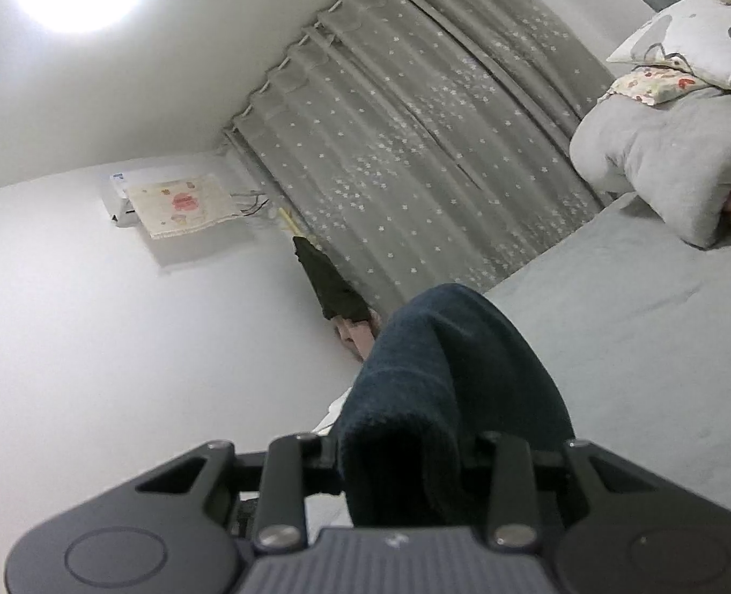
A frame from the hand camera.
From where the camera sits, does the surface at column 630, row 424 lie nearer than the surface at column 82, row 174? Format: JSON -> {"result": true}
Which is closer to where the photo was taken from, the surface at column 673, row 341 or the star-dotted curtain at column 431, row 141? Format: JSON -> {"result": "surface at column 673, row 341"}
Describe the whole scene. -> A tilted view of a bedroom shows a bed with a plain pale grey cover and soft bedding piled at the upper right. A grey curtain with a scattered white pattern hangs behind it, beside a white wall and under a bright light. In the foreground, dark blue fabric stands up between the black parts of a gripper.
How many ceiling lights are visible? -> One
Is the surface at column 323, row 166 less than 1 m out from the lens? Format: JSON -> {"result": false}
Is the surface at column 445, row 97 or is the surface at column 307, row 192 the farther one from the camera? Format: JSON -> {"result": "surface at column 307, row 192"}
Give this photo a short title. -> Tilted bedroom view with dark blue fabric
